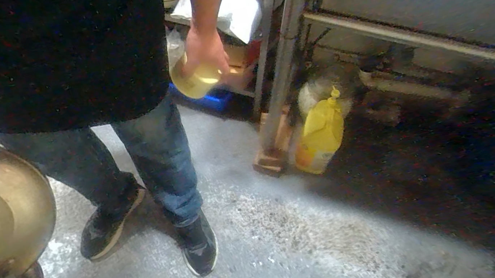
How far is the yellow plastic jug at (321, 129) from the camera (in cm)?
110.2
